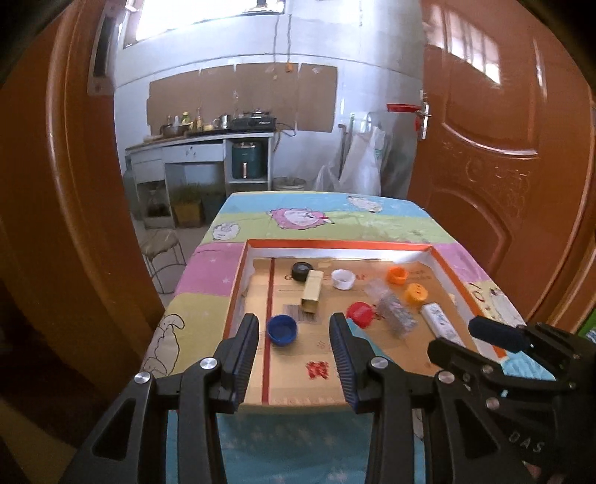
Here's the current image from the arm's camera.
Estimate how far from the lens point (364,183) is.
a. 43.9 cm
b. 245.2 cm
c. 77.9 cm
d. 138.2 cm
d
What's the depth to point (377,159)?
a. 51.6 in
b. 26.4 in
a
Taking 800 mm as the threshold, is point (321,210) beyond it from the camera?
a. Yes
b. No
b
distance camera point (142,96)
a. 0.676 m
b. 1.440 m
b
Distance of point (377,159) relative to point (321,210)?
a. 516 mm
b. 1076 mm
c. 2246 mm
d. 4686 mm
b
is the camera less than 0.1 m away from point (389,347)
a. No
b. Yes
a
